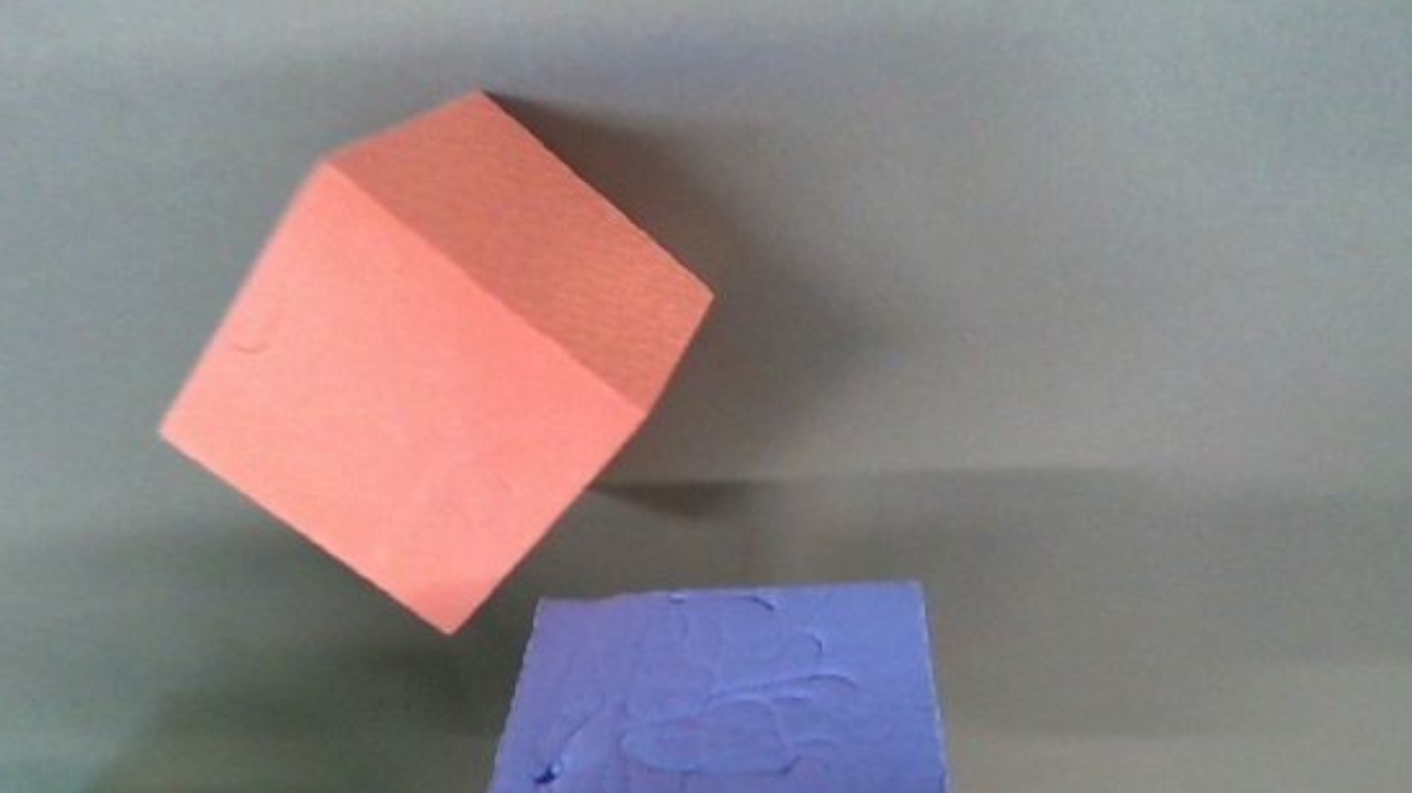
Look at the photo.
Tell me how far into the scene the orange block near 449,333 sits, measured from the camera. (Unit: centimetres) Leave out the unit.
15.3
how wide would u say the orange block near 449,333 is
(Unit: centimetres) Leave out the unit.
5.9
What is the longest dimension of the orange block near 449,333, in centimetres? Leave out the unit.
8.4
